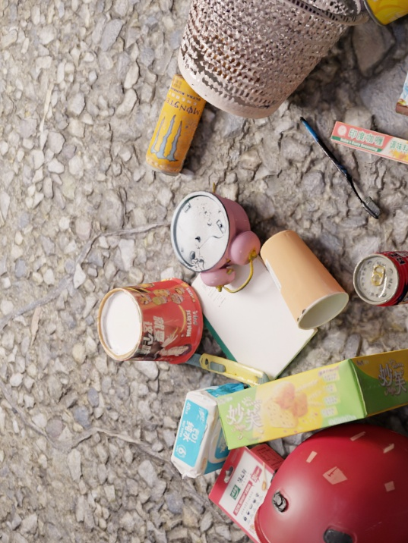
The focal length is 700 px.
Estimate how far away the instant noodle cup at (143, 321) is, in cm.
106.4
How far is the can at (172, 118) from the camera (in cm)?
106.2
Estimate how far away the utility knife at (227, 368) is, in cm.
104.9
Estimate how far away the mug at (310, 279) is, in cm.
93.6
